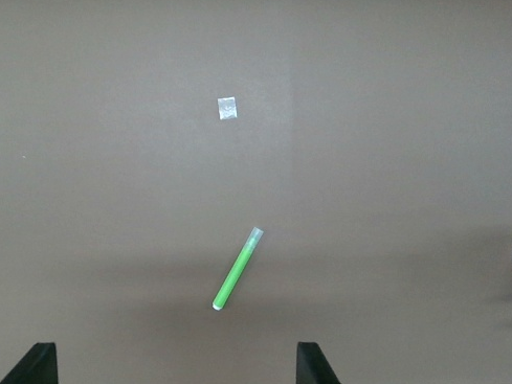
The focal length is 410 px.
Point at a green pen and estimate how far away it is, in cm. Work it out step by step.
Pixel: (238, 268)
Edge pixels: (215, 309), (258, 228)
Apparent span = √((258 − 215)² + (309 − 228)²) = 92 px
Actual span ≈ 13.0 cm
Depth = focal length × actual span ÷ apparent span = 410 × 13.0 ÷ 92 = 57.9 cm
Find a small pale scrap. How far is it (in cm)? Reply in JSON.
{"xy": [227, 108], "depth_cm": 56.8}
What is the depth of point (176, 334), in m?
0.594
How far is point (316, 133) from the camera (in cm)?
56.6
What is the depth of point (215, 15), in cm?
56.0
